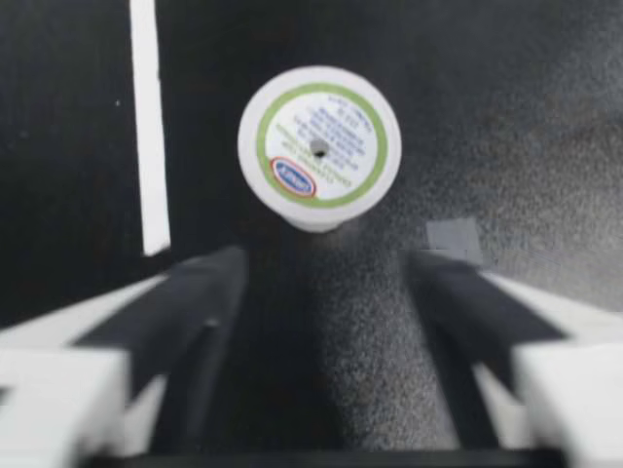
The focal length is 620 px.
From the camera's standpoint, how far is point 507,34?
24.1 centimetres

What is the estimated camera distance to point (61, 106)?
222 mm

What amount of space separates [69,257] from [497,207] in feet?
0.494

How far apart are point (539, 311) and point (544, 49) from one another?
18.8 cm

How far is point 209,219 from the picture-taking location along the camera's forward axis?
0.214 m

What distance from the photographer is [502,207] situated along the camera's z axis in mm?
226

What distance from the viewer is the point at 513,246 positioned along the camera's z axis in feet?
0.730

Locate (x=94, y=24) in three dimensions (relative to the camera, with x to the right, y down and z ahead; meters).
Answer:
(-0.088, -0.076, 0.230)

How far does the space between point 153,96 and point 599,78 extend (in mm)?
169

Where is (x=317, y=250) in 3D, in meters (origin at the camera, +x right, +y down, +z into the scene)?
(-0.005, 0.007, 0.214)

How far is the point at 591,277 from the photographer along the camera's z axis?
0.727ft

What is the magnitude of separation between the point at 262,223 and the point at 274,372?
51 millimetres

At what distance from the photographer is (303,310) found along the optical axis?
0.692ft

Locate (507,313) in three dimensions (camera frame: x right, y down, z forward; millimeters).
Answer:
(23, 11, 82)

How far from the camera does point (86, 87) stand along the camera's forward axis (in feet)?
0.734

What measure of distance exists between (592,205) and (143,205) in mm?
161

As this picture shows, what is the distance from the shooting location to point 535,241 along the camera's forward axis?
0.223 meters

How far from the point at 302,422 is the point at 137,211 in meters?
0.091
